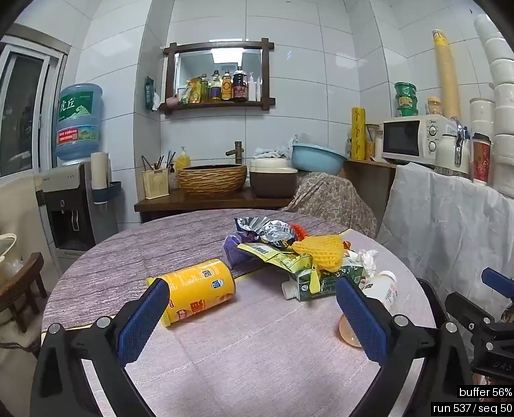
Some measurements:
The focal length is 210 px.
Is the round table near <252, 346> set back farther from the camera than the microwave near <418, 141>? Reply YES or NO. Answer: NO
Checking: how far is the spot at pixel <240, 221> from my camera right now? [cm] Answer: 40.2 cm
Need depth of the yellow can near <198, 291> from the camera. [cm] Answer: 24.5 cm
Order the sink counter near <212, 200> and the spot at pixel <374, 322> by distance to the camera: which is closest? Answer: the spot at pixel <374, 322>
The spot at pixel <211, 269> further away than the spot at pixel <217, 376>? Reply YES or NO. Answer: YES
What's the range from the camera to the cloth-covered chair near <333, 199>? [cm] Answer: 101.5 cm
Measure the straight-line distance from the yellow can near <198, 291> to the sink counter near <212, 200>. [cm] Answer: 77.1 cm
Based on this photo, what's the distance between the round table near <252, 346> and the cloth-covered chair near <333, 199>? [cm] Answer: 92.2 cm
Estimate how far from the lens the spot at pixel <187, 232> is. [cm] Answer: 55.6 cm
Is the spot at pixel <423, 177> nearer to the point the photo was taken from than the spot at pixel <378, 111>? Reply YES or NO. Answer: YES
